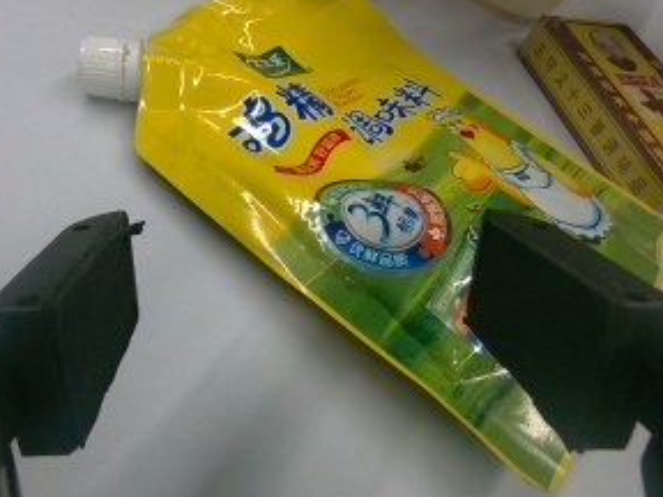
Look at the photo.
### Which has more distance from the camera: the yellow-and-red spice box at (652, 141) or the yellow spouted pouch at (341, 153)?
the yellow-and-red spice box

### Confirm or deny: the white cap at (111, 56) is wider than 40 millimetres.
no

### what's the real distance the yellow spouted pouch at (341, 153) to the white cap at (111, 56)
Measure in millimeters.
roughly 85 millimetres

